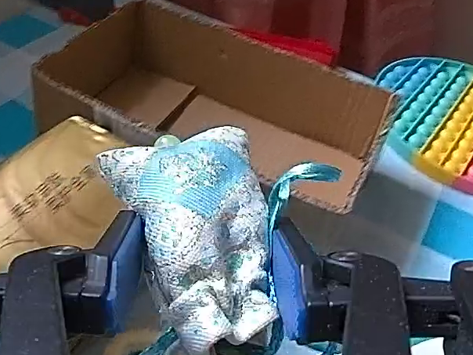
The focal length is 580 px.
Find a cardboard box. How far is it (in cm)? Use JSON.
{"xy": [154, 70], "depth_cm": 49.8}
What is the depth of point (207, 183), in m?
0.137
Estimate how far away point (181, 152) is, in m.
0.145
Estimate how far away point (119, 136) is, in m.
0.355
